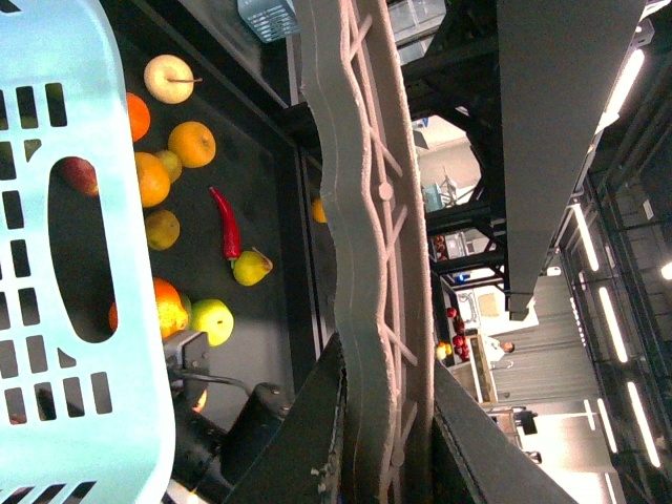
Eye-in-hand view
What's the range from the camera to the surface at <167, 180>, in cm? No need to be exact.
63cm
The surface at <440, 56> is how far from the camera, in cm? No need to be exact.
92cm
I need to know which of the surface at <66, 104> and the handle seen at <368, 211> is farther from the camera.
the surface at <66, 104>
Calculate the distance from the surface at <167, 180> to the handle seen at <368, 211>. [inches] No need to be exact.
25in
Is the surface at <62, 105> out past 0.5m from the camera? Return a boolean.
false
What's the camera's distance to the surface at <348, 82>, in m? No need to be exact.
0.07m
